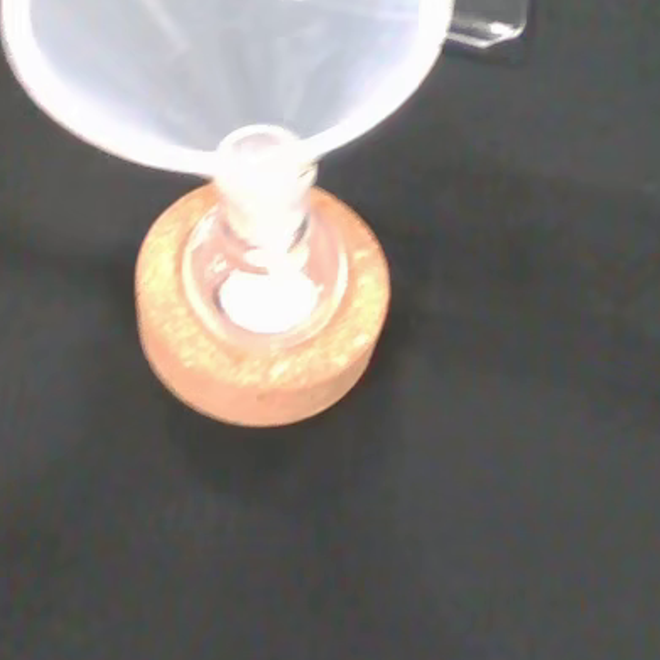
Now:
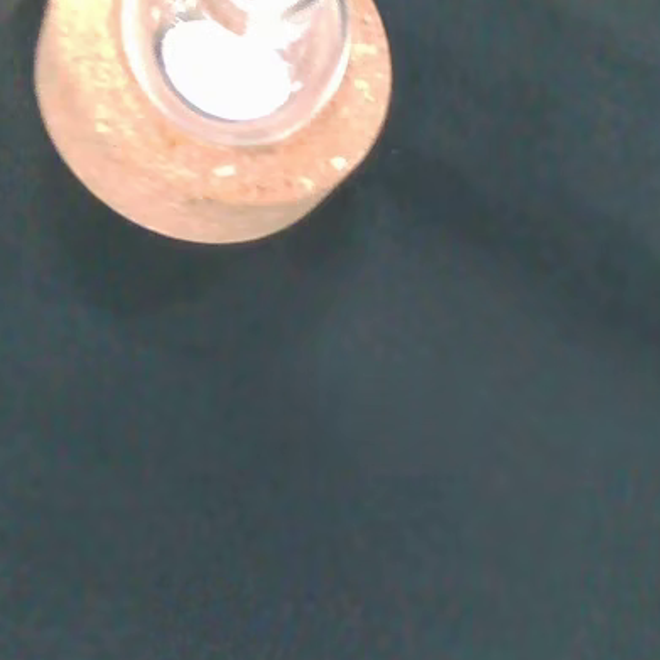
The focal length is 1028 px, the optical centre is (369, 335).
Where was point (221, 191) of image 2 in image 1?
[280, 383]
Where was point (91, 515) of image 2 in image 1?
[246, 646]
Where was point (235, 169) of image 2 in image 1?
[287, 365]
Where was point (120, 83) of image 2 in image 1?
[194, 330]
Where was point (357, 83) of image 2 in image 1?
[361, 280]
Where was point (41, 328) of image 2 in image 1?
[181, 517]
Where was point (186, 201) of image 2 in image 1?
[258, 397]
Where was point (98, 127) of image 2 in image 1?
[186, 364]
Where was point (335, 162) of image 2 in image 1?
[358, 340]
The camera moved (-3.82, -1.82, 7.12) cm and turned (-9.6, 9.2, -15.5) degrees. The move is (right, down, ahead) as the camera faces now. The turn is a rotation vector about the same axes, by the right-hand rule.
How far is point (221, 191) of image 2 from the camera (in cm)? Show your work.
Match in image 1: (280, 383)
Lens distortion: small
Without the rotation = (280, 383) rotated by (9.6, -9.2, 15.5) degrees = (124, 161)
Disparity in x = 124 - 221 = -97 px
Pixels from centre = 124 - 369 = -245 px
Depth = (focal length * move right - pixels from centre * move ahead) / disparity = (1028 * (-3.82) - (-245) * 7.12) / (-97) = (-3926.96 - (-1744.4)) / (-97) = -2182.56 / (-97) = 22.5 cm
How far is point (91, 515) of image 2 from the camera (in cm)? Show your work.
Match in image 1: (246, 646)
Lens distortion: small
Without the rotation = (246, 646) rotated by (9.6, -9.2, 15.5) degrees = (25, 409)
Disparity in y = 409 - 515 = -106 px
Pixels from centre = 409 - 335 = 74 px
Depth = (focal length * move down - pixels from centre * move ahead) / disparity = (1028 * (-1.82) - 74 * 7.12) / (-106) = (-1870.96 - 526.88) / (-106) = -2397.84 / (-106) = 22.6 cm
